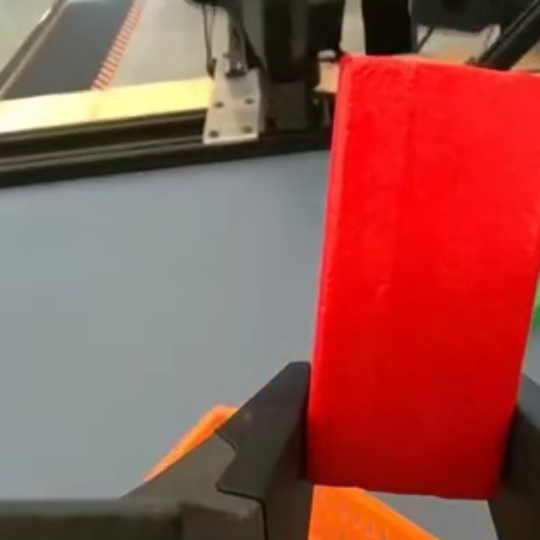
estimated width of the long red brick seen at (438, 242) - 1.2 in
real length of the long red brick seen at (438, 242) - 2.4 in
range to the long red brick seen at (438, 242) - 3.0 in
